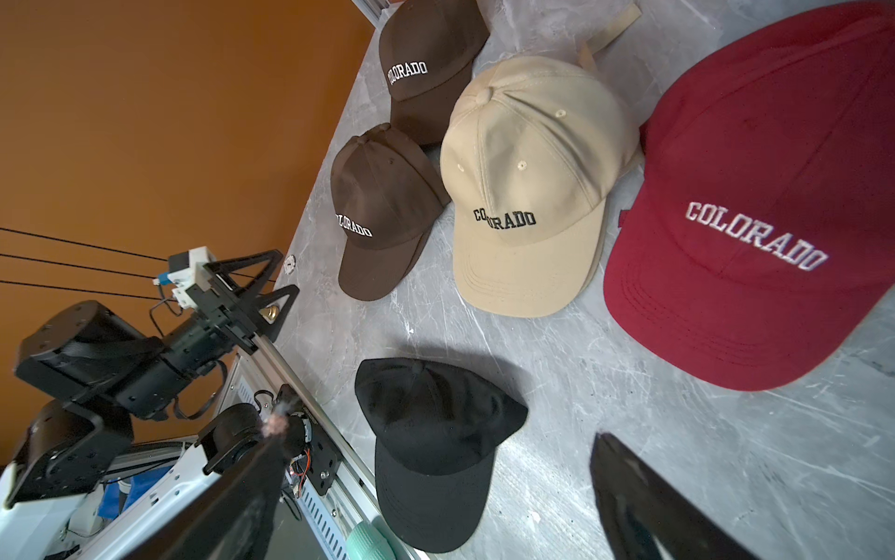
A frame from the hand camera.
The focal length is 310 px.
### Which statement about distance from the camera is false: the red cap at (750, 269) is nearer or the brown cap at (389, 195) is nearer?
the brown cap is nearer

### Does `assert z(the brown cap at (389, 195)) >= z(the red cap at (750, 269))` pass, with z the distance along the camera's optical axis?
yes

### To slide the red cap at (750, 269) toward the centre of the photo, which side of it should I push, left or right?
right

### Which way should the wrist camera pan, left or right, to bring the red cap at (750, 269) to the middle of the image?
right

